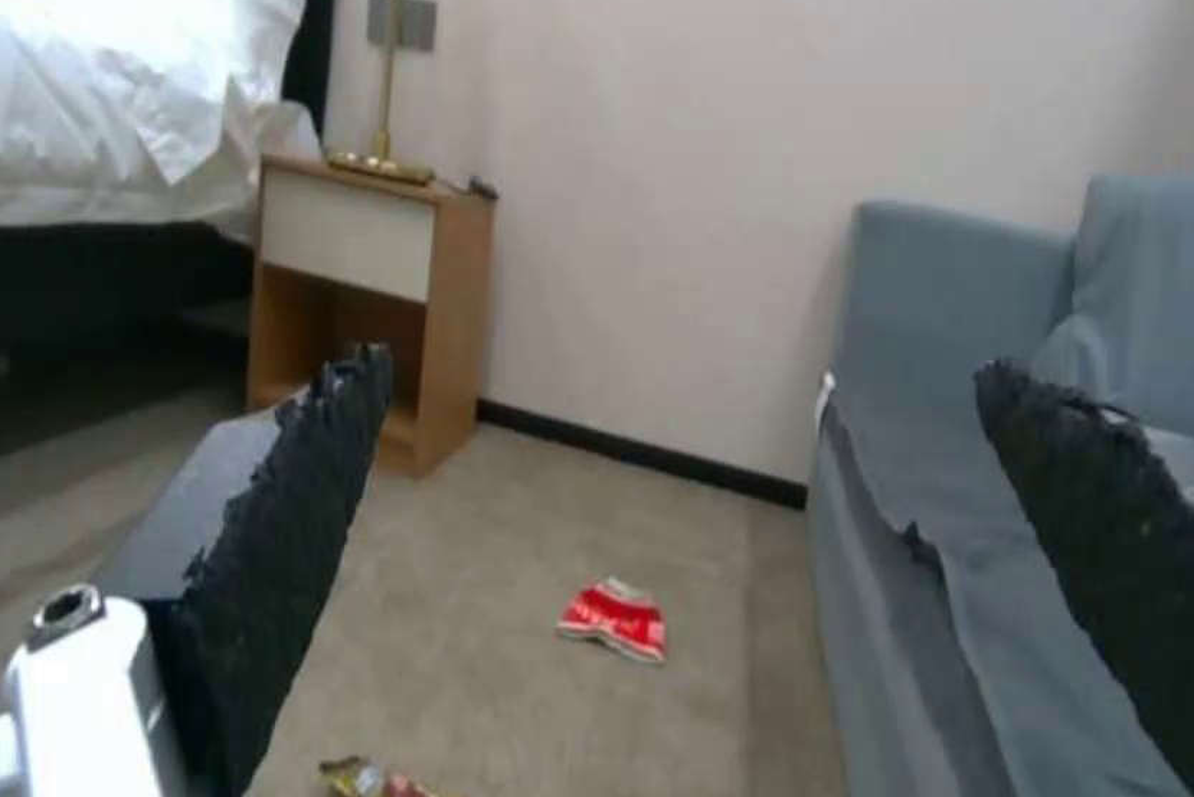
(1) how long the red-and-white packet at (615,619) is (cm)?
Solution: 15.8 cm.
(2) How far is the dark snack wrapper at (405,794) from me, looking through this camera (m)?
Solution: Its depth is about 0.750 m.
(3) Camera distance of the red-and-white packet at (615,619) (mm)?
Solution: It's roughly 1129 mm from the lens.
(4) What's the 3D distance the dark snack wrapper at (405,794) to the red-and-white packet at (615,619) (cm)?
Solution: About 44.1 cm apart.
